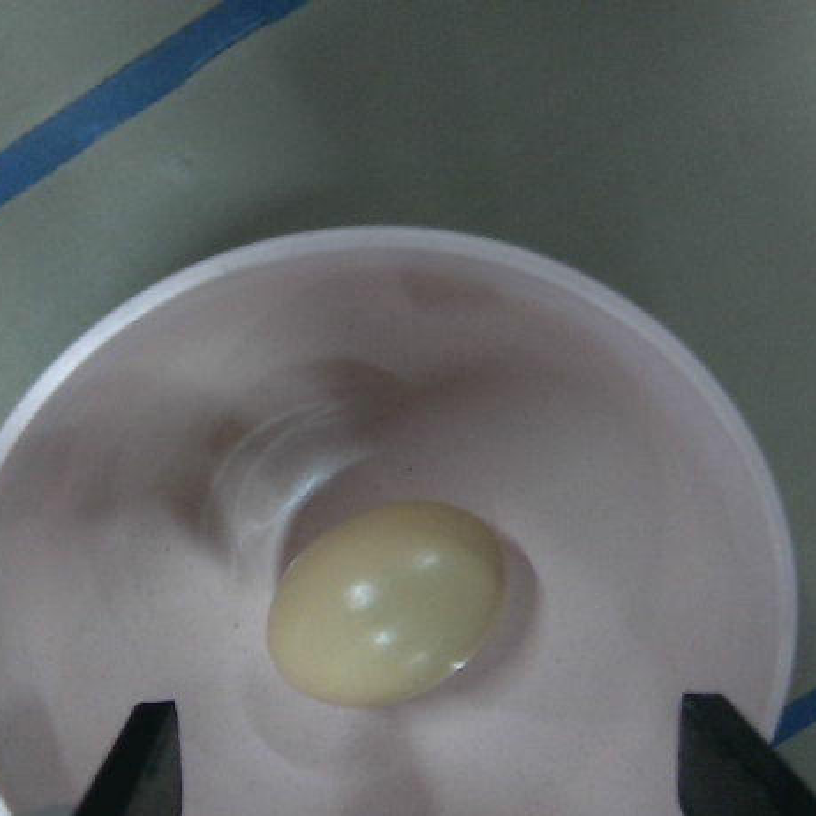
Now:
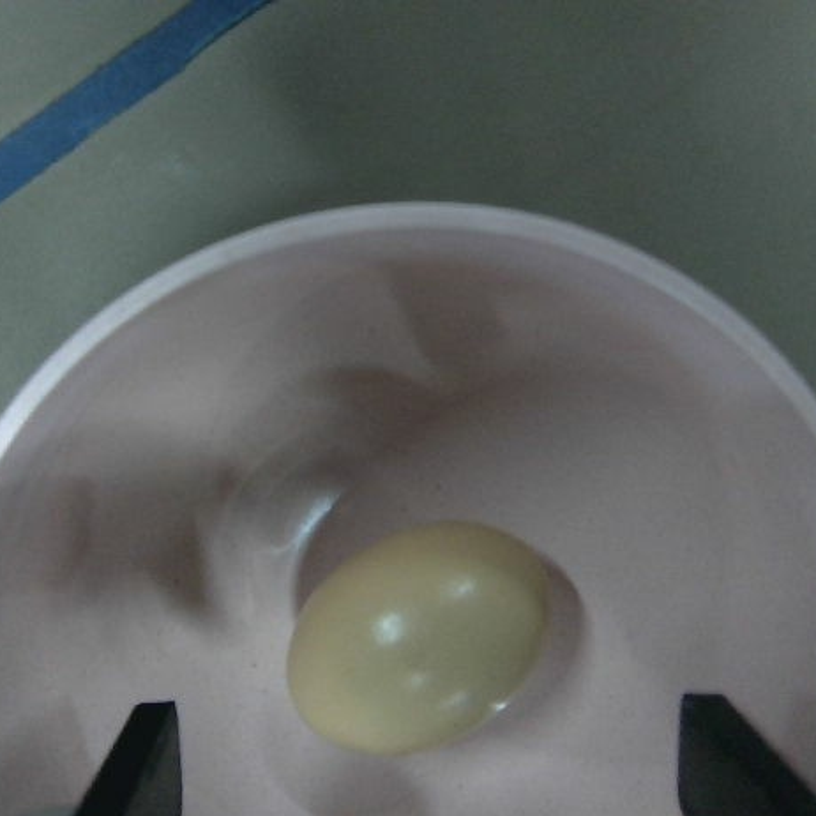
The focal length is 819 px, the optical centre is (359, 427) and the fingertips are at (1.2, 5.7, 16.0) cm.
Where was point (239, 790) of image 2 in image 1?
[220, 736]
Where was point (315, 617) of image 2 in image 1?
[293, 584]
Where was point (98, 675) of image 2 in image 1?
[94, 629]
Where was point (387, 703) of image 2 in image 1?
[355, 661]
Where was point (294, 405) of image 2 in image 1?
[279, 391]
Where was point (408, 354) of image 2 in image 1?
[385, 349]
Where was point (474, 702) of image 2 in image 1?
[434, 661]
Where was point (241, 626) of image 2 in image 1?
[226, 591]
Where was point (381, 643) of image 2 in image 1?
[352, 609]
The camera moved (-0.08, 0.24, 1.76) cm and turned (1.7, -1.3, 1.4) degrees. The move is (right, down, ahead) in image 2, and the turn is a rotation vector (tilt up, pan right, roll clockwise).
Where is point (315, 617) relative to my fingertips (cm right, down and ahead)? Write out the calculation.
Match in image 1: (293, 584)
Lens distortion: small
Without the rotation = (293, 584) rotated by (-1.7, 1.3, -1.4) degrees = (315, 610)
Disparity in y = 610 − 617 = -7 px, too small to triangulate
Depth ≈ 16.8 cm
Right of the camera = (x − centre x) × depth / focal length = (315 − 359) × 16.8 / 819 = -0.9 cm
Down from the camera = (y − centre y) × depth / focal length = (617 − 427) × 16.8 / 819 = 3.9 cm
Offset = (right, down, depth) − fingertips = (-0.9, 3.9, 16.8) − (1.2, 5.7, 16.0) = (-2.1, -1.8, 0.8) cm
Would the fingertips close on that exact spot? maybe
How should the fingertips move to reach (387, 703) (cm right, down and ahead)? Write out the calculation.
Match in image 1: (355, 661)
Lens distortion: small, but the point shifts too little to triangulate reliably
Depth ≈ 16.2 cm
Right of the camera = (x − centre x) × depth / focal length = (387 − 359) × 16.2 / 819 = 0.6 cm
Down from the camera = (y − centre y) × depth / focal length = (703 − 427) × 16.2 / 819 = 5.5 cm
Offset = (right, down, depth) − fingertips = (0.6, 5.5, 16.2) − (1.2, 5.7, 16.0) = (-0.6, -0.2, 0.2) cm
Would the fingertips close on that exact spot? yes
